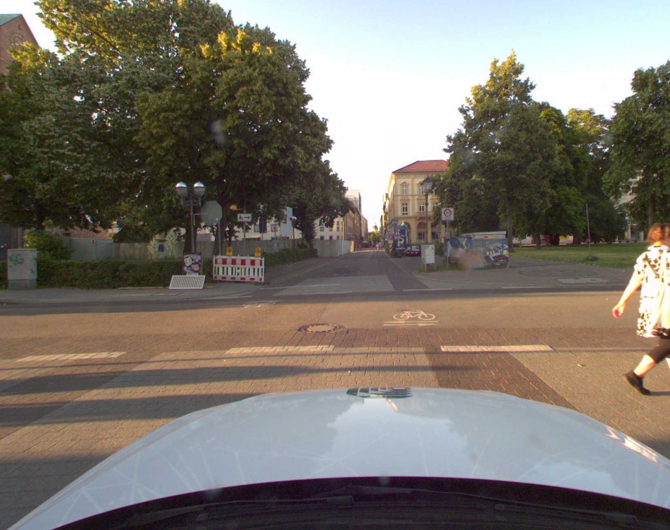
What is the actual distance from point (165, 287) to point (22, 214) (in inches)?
1058

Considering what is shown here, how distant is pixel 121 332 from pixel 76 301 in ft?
21.5

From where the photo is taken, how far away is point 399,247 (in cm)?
4067

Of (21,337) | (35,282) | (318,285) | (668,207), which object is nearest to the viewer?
(21,337)

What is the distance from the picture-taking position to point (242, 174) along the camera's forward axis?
58.8 ft

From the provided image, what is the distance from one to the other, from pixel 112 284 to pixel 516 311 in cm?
1385

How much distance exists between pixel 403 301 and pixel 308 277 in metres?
10.1

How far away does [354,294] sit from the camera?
10767 millimetres

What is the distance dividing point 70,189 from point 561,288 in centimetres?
2063

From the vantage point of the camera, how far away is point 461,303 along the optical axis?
8287 millimetres

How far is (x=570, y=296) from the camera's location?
8.68 meters

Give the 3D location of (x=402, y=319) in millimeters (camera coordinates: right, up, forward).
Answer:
(1248, -944, 7027)

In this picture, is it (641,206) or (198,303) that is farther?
(641,206)

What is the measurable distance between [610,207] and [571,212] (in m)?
15.0

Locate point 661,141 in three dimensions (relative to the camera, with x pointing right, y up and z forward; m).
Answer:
(15.08, 5.60, 16.34)

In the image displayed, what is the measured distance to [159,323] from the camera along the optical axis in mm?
7931

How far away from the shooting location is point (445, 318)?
6936mm

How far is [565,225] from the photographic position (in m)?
34.6

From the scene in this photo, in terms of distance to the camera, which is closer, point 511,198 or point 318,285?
point 318,285

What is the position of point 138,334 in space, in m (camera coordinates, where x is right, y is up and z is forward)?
(-3.29, -1.13, 7.17)

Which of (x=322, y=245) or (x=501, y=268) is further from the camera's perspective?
(x=322, y=245)

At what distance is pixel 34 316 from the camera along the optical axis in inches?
372

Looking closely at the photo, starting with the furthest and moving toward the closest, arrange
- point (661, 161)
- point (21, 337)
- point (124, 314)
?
point (661, 161)
point (124, 314)
point (21, 337)
